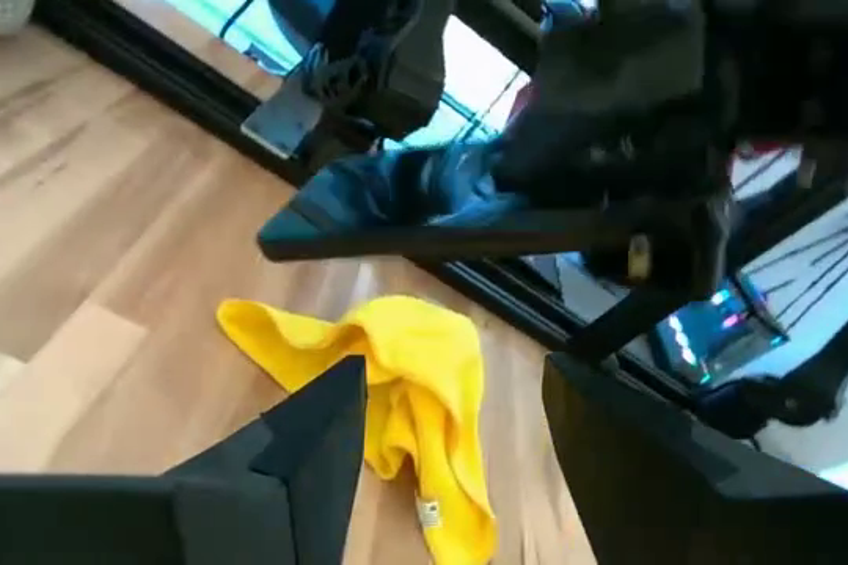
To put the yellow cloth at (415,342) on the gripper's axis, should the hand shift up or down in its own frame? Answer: Down.
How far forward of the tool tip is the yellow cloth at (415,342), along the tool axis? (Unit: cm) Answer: 21.4 cm forward.
